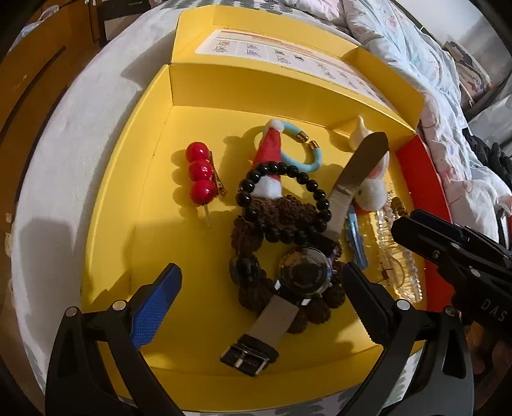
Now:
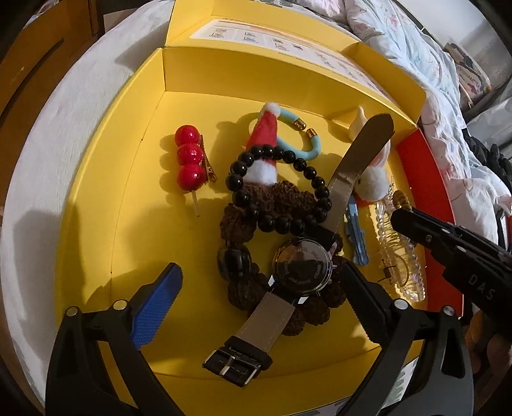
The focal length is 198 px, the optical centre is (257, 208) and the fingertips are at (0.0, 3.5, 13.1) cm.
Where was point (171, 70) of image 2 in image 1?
[178, 86]
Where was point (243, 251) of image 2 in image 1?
[252, 259]
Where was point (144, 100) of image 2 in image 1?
[154, 117]
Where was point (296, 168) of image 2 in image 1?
[299, 182]
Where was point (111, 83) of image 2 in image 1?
[119, 98]
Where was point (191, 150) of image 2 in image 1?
[202, 167]
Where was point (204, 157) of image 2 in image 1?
[213, 172]
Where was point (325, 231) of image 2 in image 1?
[326, 240]
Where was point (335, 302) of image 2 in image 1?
[335, 304]
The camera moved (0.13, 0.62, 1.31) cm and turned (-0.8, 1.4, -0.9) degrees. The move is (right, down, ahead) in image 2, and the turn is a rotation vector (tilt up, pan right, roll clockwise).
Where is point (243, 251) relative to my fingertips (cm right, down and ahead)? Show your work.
Match in image 1: (252, 259)
Lens distortion: small
Corrected for the turn = (252, 259) rotated by (0.8, -1.4, 0.9) degrees = (246, 256)
Disparity in y = 256 − 251 = 5 px, too small to triangulate
Depth by eye ≈ 10.5 cm
Right of the camera = (x − centre x) × depth ÷ focal length = (243 − 257) × 10.5 ÷ 198 = -0.7 cm
Down from the camera = (y − centre y) × depth ÷ focal length = (251 − 208) × 10.5 ÷ 198 = 2.3 cm
From the fingertips = (right, down, depth) − fingertips = (-0.7, 2.3, 10.5) − (0.0, 3.5, 13.1) = (-0.7, -1.2, -2.6) cm
Between the fingers? maybe
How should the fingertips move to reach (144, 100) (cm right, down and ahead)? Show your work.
Match in image 1: (154, 117)
Lens distortion: too large to triangulate
Depth by eye ≈ 12.2 cm
Right of the camera ≈ -9.0 cm
Down from the camera ≈ -8.6 cm
From the fingertips = (right, down, depth) − fingertips = (-9.0, -8.6, 12.2) − (0.0, 3.5, 13.1) = (-9.0, -12.1, -0.9) cm
Between the fingers? no
